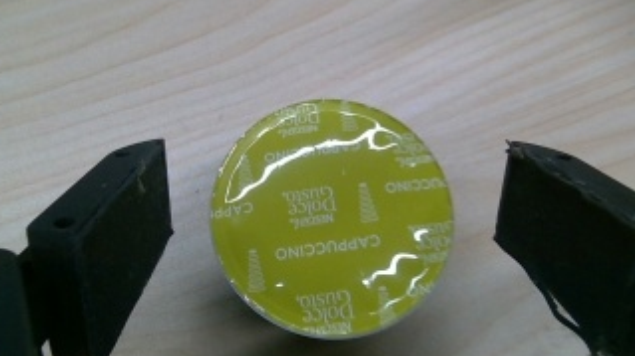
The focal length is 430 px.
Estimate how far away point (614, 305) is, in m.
0.07
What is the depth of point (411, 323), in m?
0.12
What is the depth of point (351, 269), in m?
0.09
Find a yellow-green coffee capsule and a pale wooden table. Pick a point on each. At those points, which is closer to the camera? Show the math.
Yellow-green coffee capsule: pixel (333, 215), depth ≈ 9.2 cm
Pale wooden table: pixel (176, 6), depth ≈ 17.3 cm
Comparison: 9.2 < 17.3
Closer to the camera: yellow-green coffee capsule
